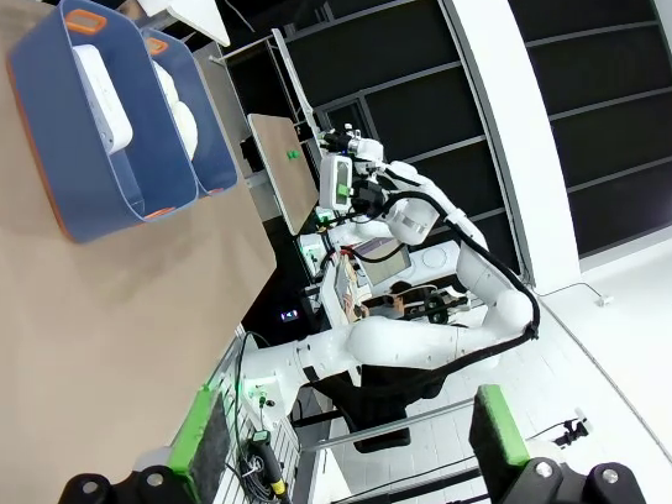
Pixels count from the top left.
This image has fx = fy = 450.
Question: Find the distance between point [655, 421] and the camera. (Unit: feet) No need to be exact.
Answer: 7 ft

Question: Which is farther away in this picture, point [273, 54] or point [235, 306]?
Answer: Point [273, 54]

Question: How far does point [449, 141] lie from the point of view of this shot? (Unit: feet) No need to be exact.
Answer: 14 ft

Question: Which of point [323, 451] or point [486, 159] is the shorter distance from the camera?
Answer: Point [323, 451]

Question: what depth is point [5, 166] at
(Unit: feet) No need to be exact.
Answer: 1 ft

